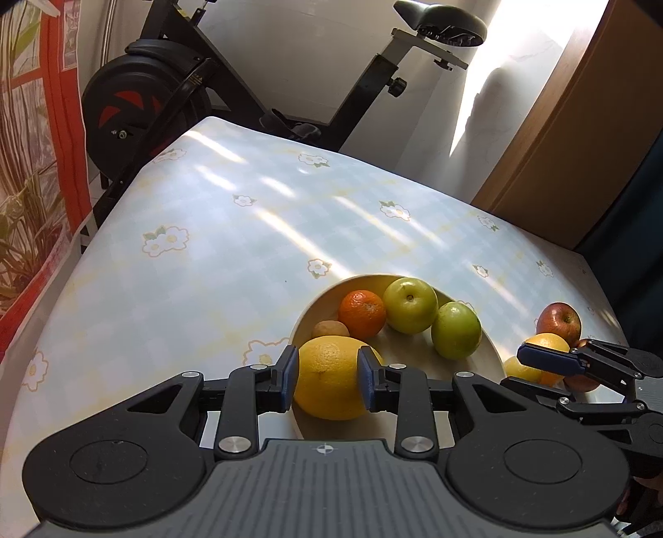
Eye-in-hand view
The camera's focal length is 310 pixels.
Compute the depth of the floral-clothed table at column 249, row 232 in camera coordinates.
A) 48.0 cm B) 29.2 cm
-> B
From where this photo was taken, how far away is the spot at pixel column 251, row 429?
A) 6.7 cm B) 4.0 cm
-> A
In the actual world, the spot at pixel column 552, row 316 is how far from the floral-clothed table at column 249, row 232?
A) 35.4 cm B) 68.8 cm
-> A
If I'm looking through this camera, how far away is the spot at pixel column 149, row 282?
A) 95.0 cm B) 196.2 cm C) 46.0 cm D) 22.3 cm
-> D
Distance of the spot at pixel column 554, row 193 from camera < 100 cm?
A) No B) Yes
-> B
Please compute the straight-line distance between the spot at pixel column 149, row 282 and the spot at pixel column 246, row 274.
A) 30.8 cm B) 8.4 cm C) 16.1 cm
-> B
